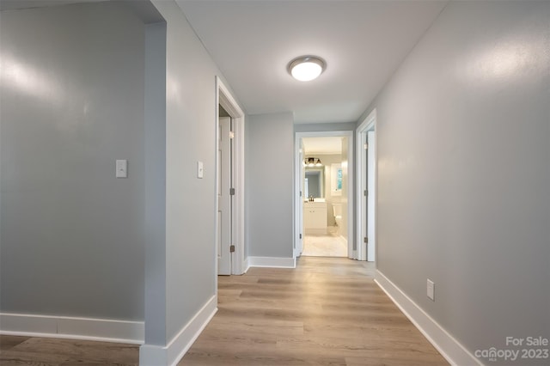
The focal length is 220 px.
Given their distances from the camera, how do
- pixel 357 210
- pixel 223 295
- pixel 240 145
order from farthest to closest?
pixel 357 210
pixel 240 145
pixel 223 295

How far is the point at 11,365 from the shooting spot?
1.29 m

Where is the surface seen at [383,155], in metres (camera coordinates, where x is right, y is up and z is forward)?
(1.18, 0.29, 2.41)

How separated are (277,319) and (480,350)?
1.23 m

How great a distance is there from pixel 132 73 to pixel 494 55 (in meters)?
2.04

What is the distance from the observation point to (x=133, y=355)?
53.6 inches

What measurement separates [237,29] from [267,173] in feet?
6.13

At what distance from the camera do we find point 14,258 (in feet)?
5.15

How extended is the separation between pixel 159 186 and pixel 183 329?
92 cm

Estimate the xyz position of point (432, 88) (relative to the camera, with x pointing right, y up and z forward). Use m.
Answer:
(1.07, 0.64, 1.51)

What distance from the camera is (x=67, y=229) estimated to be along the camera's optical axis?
1539 millimetres

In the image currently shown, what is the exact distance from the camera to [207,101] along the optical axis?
183 centimetres

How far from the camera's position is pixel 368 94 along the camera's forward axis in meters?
2.62

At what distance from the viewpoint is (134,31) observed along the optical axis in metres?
1.51

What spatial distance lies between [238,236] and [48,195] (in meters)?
1.82

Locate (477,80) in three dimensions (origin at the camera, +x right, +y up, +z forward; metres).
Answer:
(1.02, 0.52, 1.12)

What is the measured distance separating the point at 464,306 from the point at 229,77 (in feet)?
8.27

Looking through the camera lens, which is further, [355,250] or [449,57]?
[355,250]

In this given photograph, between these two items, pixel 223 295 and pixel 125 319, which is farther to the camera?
pixel 223 295

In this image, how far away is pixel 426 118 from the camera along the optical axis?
5.18ft

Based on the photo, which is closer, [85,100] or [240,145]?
[85,100]

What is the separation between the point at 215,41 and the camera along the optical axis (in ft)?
5.63

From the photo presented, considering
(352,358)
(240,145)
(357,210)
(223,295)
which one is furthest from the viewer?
(357,210)
